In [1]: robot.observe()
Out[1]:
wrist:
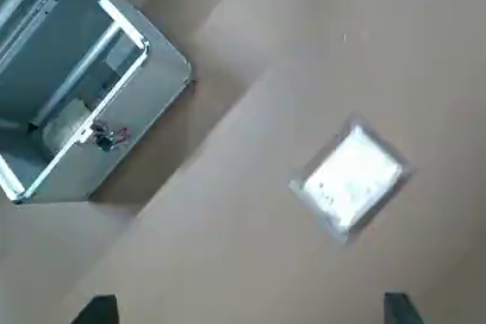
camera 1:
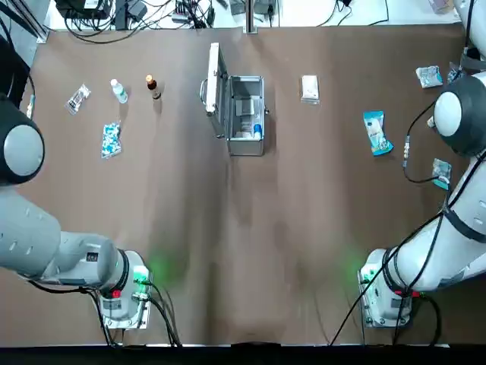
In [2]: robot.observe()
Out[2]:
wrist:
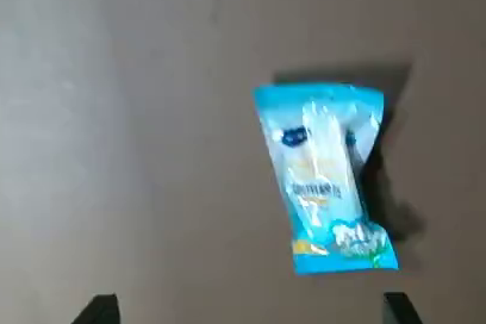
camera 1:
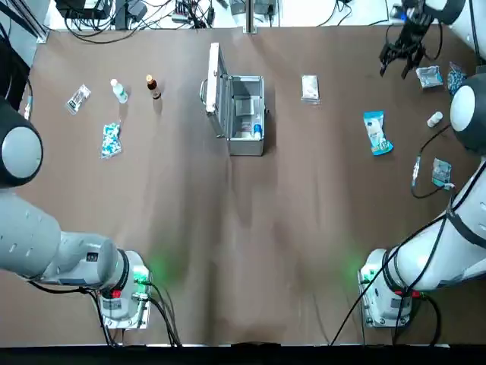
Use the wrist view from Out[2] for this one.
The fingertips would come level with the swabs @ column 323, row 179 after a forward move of 20.2 cm.
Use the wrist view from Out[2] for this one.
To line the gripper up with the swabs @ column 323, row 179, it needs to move 4.1 cm right.
